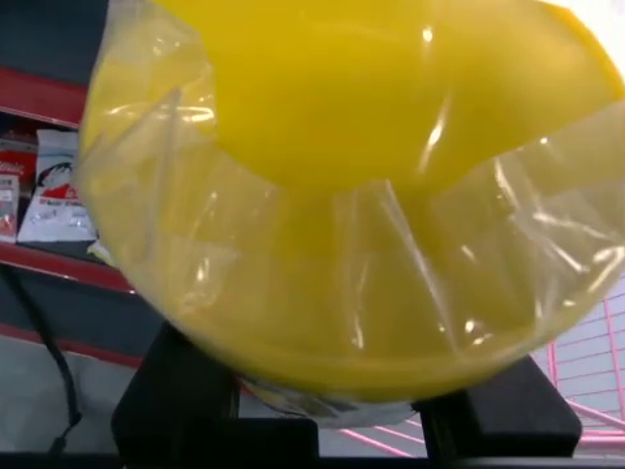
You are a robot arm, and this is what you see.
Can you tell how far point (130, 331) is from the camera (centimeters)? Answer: ~107.0 cm
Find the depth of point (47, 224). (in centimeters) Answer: ~73.6 cm
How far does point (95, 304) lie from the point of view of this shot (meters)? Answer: ~1.087 m
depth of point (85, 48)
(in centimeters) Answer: ~40.7 cm
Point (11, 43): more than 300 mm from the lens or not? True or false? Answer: true
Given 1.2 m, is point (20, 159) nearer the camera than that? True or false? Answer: true
